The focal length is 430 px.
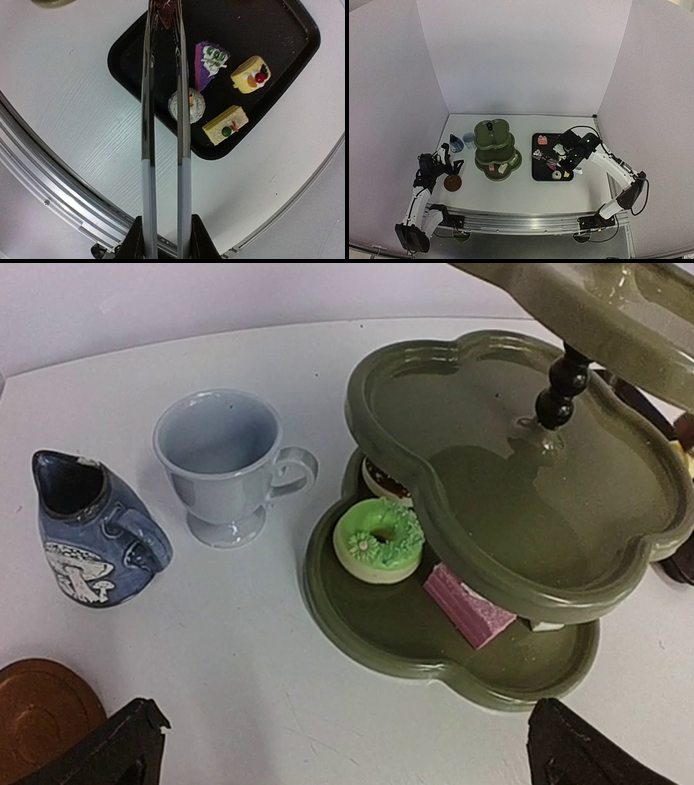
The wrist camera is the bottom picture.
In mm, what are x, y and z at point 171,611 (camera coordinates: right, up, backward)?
(-127, -63, -292)

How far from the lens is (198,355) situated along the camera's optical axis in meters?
0.469

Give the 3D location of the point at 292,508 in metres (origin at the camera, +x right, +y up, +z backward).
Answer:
(-0.046, 0.013, -0.361)

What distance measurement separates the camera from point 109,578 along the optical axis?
264 mm

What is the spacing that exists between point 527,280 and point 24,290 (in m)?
0.526

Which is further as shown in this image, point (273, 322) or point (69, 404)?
point (273, 322)

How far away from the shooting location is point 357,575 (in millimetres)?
317

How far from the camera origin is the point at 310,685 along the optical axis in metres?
0.277

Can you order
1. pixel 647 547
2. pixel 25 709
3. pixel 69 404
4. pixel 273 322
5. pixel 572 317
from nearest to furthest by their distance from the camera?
pixel 572 317 → pixel 647 547 → pixel 25 709 → pixel 69 404 → pixel 273 322

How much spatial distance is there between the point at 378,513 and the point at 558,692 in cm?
19.4

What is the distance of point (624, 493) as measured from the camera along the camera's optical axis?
0.234m

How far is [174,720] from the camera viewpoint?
9.77 inches

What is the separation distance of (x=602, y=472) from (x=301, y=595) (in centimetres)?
22.5

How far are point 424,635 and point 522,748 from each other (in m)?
0.113

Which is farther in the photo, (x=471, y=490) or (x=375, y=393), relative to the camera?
(x=375, y=393)

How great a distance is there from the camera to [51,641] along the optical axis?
0.259 meters

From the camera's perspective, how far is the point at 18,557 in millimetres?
289

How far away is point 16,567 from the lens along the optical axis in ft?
0.931

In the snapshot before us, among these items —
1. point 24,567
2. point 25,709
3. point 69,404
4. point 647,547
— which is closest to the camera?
point 647,547

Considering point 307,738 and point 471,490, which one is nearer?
point 471,490

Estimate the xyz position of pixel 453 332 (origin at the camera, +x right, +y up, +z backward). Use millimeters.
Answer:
(158, 283, -589)

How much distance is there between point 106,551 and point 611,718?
1.299ft

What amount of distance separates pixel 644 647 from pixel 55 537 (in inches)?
18.80
